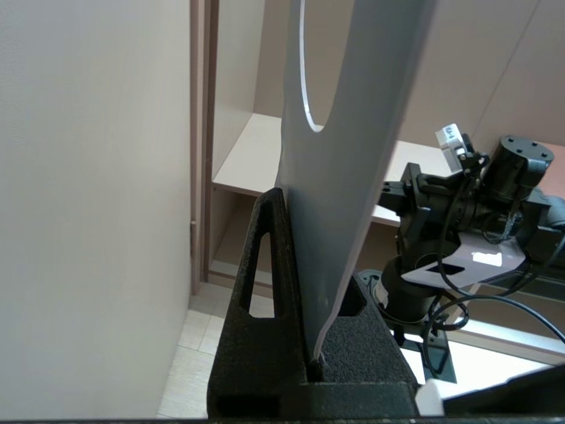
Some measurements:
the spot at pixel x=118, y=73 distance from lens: 19.5 inches
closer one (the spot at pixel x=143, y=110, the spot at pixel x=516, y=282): The spot at pixel x=516, y=282
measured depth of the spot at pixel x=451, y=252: 19.4 inches
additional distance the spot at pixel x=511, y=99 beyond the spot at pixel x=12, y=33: 40.5 inches
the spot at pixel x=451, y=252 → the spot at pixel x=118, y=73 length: 19.3 inches
